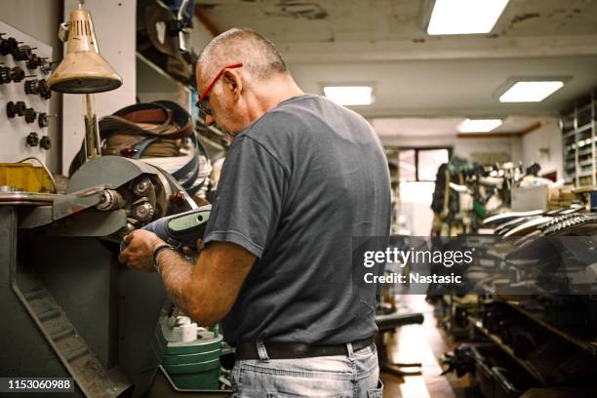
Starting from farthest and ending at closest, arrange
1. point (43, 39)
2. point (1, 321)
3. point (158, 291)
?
1. point (43, 39)
2. point (158, 291)
3. point (1, 321)

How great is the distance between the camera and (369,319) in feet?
3.99

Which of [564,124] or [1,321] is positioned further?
[564,124]

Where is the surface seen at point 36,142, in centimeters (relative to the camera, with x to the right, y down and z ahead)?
(-111, -24, 238)

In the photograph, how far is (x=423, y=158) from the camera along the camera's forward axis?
12.1 meters

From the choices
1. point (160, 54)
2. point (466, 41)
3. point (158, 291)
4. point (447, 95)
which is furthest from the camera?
point (447, 95)

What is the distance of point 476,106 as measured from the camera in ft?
27.5

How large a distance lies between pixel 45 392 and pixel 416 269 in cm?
116

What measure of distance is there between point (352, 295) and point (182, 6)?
2.43 m

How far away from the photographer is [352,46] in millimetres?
5648

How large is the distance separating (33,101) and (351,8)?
321 centimetres

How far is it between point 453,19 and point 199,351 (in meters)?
3.30

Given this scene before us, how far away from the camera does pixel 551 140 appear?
9.70 metres

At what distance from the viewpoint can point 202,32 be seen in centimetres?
504

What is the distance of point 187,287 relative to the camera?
1096 mm

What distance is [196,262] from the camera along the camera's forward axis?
43.0 inches

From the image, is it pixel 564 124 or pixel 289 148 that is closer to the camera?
pixel 289 148

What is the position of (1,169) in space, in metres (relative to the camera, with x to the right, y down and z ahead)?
(-0.93, -0.09, 1.76)

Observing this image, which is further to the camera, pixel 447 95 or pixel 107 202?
pixel 447 95

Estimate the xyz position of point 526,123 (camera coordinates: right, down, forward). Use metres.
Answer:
(4.24, -1.41, 10.43)

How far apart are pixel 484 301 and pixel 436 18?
2554 mm

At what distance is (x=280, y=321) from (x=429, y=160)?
11437 mm

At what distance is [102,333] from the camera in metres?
1.55
